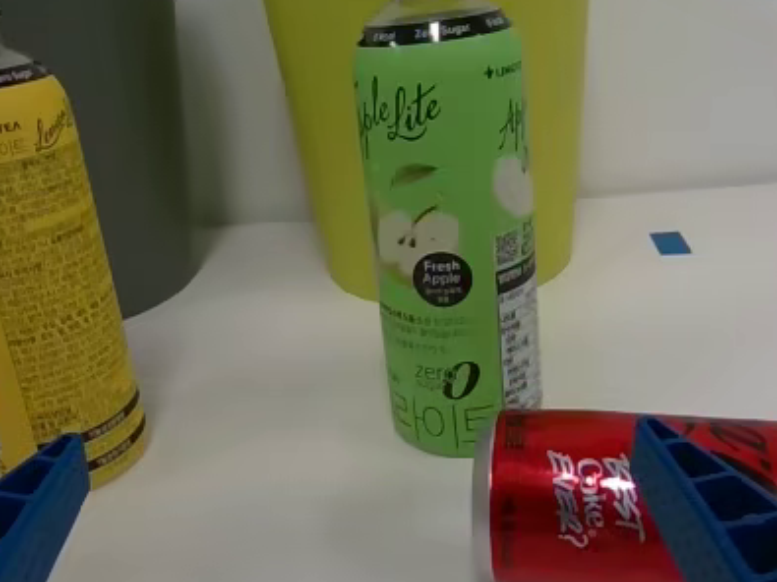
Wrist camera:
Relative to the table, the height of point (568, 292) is 0.0cm.
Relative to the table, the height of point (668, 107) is 6.2cm.
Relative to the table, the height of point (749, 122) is 4.5cm.
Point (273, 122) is 8.0cm above the table.
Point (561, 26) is 14.6cm above the table.
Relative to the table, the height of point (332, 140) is 9.9cm.
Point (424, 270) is 8.4cm above the table.
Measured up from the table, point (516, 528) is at 3.6cm.
